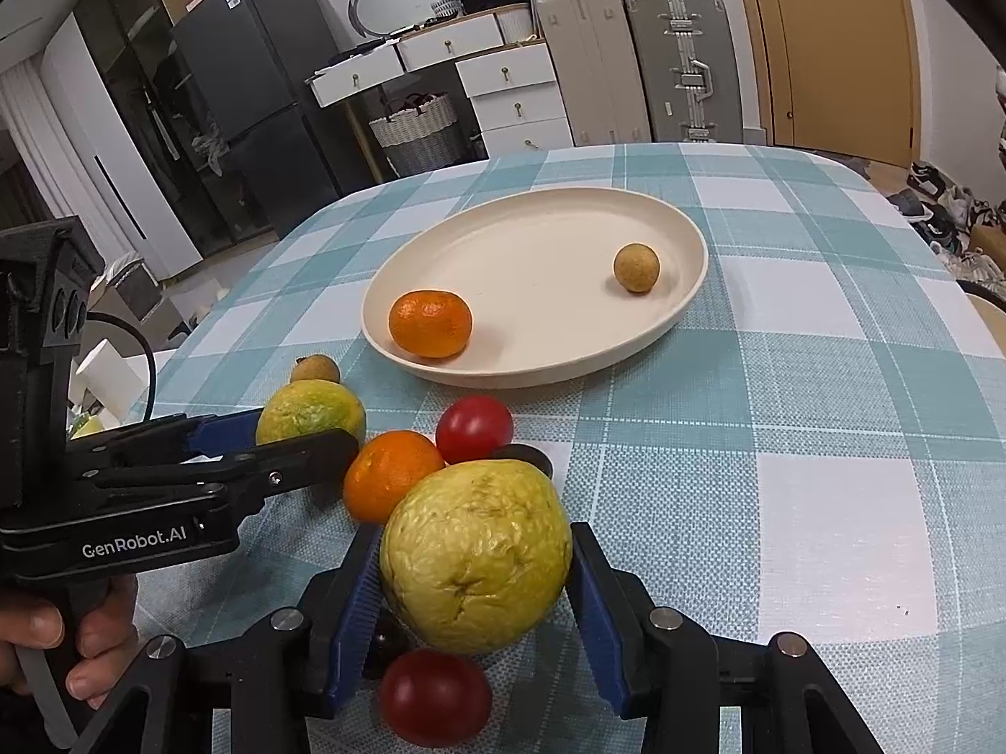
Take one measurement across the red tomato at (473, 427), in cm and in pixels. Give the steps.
Actual size ≈ 3.5 cm
Endpoints: (434, 435), (513, 420)
Size in the image = √((513 − 434)² + (435 − 420)²) = 80 px
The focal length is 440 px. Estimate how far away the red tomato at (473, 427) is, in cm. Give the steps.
Distance = focal length × actual size / size in the image = 440 × 3.5 / 80 = 19.2 cm
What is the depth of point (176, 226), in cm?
270.3
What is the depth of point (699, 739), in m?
0.042
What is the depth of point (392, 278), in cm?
31.6
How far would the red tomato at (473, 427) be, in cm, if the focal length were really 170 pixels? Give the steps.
Distance = focal length × actual size / size in the image = 170 × 3.5 / 80 = 7.4 cm
